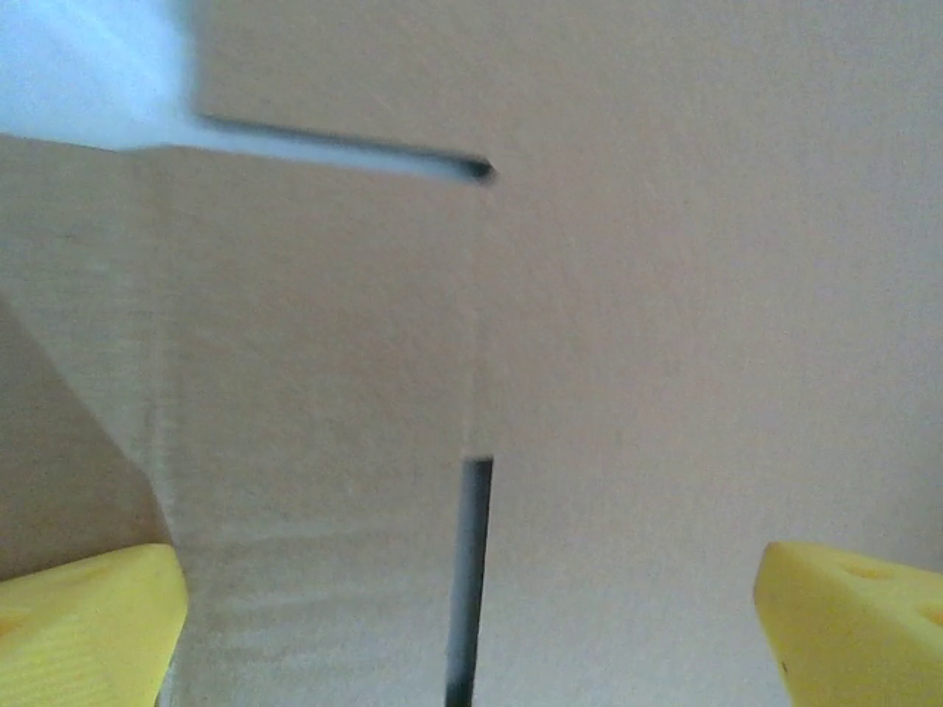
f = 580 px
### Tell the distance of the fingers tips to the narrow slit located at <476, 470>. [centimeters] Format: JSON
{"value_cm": 3}

